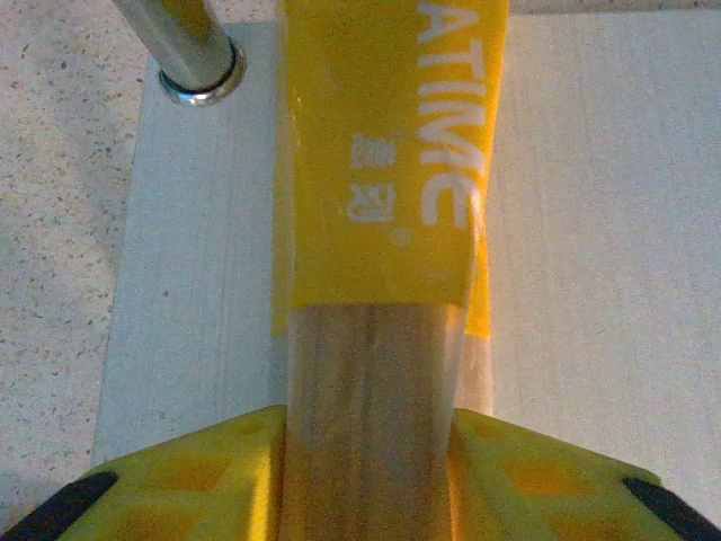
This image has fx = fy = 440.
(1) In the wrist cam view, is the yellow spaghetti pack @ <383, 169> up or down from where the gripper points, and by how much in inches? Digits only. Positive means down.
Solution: -1.8
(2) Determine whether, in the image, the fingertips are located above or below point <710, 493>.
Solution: above
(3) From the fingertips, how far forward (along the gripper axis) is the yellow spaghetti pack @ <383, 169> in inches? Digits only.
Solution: 1.4
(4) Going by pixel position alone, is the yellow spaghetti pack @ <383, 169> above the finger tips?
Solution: yes
